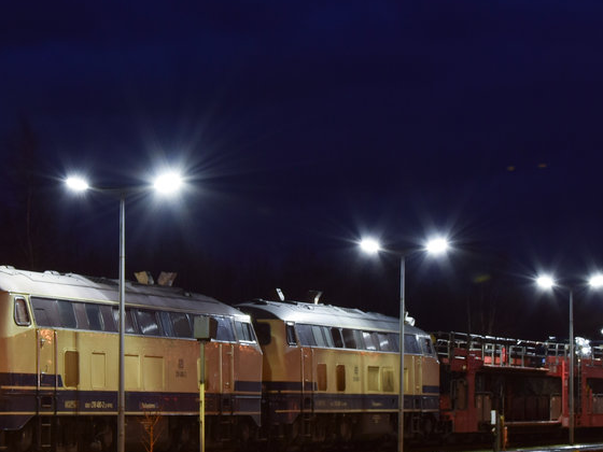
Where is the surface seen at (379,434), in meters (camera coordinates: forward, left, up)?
(45.24, -2.76, -7.36)

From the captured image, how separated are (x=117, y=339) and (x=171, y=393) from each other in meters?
2.78

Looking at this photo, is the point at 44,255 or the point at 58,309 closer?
the point at 58,309

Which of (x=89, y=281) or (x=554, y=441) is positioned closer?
(x=89, y=281)

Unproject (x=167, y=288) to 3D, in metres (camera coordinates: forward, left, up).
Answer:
(37.77, 3.93, -1.85)

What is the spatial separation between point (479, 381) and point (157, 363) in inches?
882

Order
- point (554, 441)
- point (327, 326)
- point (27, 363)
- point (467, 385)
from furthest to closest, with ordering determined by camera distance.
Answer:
point (554, 441)
point (467, 385)
point (327, 326)
point (27, 363)

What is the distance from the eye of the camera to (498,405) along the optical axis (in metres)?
55.7

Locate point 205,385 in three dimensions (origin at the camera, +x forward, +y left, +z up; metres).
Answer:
(35.70, 2.67, -4.44)

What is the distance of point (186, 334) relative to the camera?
121 feet

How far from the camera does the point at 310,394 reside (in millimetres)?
41588

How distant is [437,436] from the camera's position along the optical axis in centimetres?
5045

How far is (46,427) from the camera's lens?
104ft

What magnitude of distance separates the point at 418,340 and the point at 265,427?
9.56 meters

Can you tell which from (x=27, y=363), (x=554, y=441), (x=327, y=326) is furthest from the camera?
(x=554, y=441)

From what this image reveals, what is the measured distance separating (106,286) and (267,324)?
7976mm

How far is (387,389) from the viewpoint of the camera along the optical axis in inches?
1806

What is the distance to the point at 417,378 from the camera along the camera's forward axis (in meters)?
47.7

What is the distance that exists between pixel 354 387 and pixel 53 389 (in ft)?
49.3

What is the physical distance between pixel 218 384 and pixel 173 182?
8195mm

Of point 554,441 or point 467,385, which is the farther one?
point 554,441

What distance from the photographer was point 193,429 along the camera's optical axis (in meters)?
37.1

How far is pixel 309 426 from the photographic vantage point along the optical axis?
138ft
